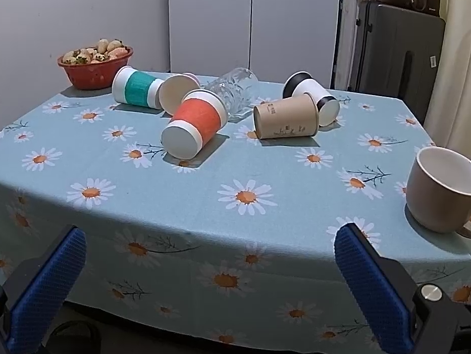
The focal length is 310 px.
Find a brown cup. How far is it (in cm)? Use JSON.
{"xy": [283, 118], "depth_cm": 44.4}
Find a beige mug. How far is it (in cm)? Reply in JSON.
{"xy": [434, 191], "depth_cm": 25.5}
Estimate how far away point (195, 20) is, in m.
1.776
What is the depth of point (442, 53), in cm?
101.8
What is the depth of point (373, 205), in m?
0.331
